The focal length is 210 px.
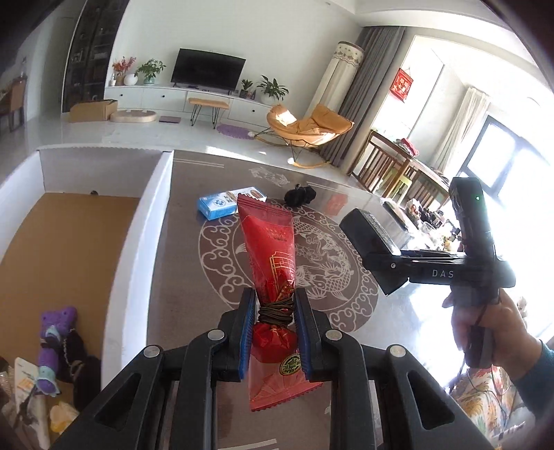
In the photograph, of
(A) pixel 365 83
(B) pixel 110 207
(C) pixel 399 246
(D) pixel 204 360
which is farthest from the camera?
(A) pixel 365 83

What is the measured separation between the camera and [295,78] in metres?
2.239

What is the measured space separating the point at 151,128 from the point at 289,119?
4.947ft

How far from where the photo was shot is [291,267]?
11.8 centimetres

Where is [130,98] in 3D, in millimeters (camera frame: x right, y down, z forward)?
(-1776, -1779, 1818)

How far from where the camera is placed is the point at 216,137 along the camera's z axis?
203.3cm

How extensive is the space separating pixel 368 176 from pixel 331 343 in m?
2.657

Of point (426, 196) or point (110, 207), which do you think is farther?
point (426, 196)

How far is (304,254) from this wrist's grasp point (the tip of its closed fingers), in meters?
0.267

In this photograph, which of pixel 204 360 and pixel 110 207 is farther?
pixel 110 207

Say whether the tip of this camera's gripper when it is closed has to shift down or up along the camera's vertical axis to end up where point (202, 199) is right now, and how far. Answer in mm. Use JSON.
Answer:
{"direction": "up", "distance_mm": 105}

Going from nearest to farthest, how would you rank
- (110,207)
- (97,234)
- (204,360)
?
(204,360)
(97,234)
(110,207)

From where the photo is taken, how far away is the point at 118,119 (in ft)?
5.571

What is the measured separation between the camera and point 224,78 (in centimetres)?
209.5

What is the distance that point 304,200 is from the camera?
48.2 centimetres

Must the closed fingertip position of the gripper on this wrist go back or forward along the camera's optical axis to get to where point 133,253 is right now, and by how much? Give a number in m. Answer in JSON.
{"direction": "forward", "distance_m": 0.034}

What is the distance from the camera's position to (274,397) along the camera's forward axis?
0.291 ft

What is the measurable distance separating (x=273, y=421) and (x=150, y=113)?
2.858 m

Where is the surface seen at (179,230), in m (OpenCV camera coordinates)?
(-0.150, -0.014, 0.327)

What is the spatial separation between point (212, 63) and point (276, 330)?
2954 millimetres

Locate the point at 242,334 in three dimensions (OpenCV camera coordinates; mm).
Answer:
(-11, 39, 80)

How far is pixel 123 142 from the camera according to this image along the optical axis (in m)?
1.464

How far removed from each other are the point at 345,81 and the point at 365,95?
0.355 m

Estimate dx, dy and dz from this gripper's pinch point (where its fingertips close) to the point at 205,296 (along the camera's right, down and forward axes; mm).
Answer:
(-86, 40, 133)

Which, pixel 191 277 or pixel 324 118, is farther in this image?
pixel 324 118

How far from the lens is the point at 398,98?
1850mm

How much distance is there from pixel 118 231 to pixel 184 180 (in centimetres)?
19.8
